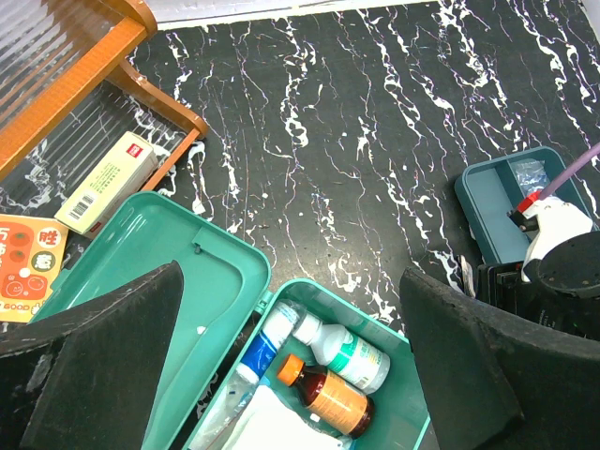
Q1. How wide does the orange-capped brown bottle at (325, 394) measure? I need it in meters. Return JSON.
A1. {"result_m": 0.041}

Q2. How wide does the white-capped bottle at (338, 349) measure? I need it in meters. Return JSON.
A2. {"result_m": 0.041}

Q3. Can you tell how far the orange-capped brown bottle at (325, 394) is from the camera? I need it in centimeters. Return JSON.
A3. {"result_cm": 35.2}

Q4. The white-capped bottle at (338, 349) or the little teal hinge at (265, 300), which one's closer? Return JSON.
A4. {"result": "little teal hinge"}

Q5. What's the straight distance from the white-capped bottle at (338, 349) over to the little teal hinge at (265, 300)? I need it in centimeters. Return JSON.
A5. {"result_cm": 11.3}

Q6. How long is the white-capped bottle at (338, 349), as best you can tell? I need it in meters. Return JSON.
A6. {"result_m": 0.100}

